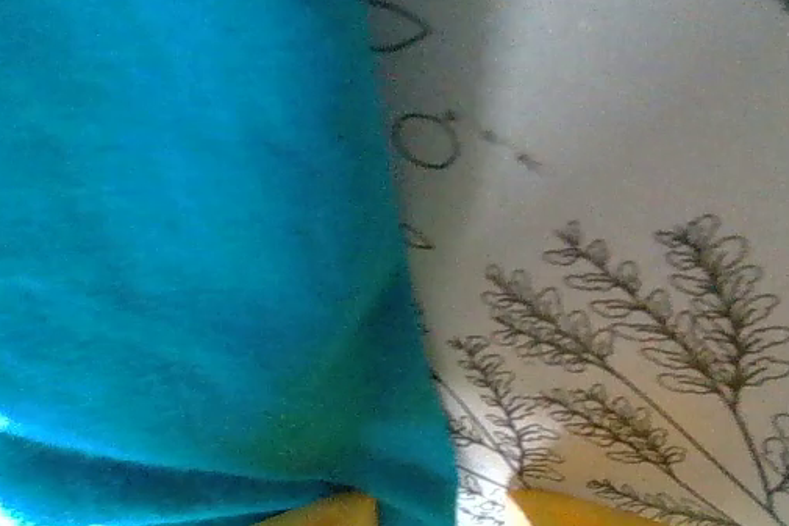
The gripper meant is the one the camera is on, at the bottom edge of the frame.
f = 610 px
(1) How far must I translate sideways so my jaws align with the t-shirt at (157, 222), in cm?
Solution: 3.1 left
